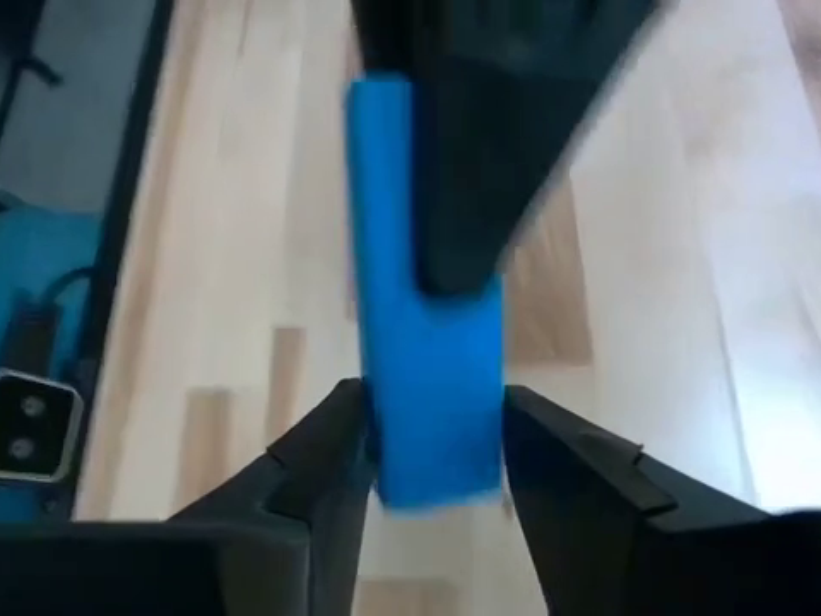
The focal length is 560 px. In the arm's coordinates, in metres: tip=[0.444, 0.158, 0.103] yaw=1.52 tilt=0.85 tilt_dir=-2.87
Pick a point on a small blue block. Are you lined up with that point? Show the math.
Small blue block: at (433, 339)
Where the gripper would land if lowered straight down: (444, 407)
Error right in the image ≈ 0.003 m
Error up in the image ≈ 0.007 m
Image right, in the arm's axes = (cos(yaw), sin(yaw)) = (cos(1.52), sin(1.52)) = (0.051, 0.999)
Image up, in the arm's axes = (-sin(yaw), cos(yaw)) = (-0.999, 0.051)
Move = error right × image right + error up × image up = 0.003 × (0.051, 0.999) + 0.007 × (-0.999, 0.051) = (-0.007, 0.003) m
Goal = tip + move = (0.444, 0.158) + (-0.007, 0.003) = (0.437, 0.161) m
Distance to move = √((-0.007)² + 0.003²) = 0.008 m
Lined up (within 0.02 m)? 0.008 < 0.02, so yes
